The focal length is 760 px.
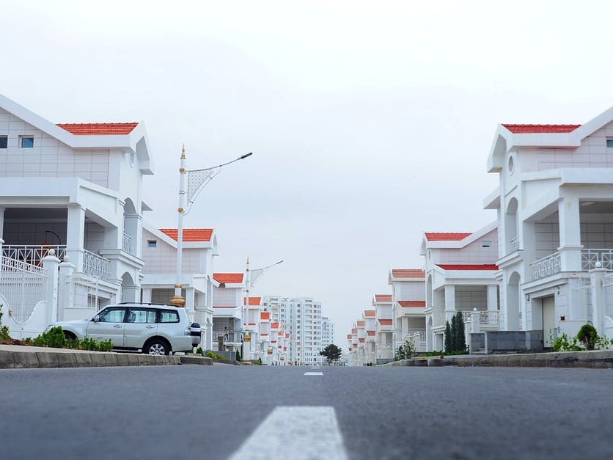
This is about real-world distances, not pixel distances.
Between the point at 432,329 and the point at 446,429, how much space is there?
145 feet

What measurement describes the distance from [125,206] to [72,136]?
3945 millimetres

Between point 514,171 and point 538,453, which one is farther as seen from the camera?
point 514,171

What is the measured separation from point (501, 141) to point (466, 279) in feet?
34.2

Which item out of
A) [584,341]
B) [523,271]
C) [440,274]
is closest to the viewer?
[584,341]

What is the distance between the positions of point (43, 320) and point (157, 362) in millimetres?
4613

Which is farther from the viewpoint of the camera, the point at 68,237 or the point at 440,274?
the point at 440,274

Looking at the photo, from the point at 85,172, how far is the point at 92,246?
3197mm

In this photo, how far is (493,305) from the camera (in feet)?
136

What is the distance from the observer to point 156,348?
814 inches

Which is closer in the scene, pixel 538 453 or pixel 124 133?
pixel 538 453

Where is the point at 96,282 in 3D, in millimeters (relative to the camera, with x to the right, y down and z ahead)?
(-7209, 1812, 26090)

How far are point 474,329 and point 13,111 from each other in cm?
2147

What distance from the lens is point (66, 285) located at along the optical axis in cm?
2270

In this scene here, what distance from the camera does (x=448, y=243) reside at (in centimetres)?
4842

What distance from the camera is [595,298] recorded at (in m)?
21.6

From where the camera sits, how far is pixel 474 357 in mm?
21885

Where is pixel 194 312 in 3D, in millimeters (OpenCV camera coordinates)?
(-6458, 4741, 43959)

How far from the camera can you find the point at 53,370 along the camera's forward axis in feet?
30.8

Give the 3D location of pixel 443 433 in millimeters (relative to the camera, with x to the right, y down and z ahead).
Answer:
(545, 812, 3046)

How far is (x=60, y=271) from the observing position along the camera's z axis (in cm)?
2278

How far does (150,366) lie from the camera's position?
46.8 feet

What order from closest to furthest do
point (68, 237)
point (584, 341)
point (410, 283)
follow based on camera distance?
point (584, 341) → point (68, 237) → point (410, 283)
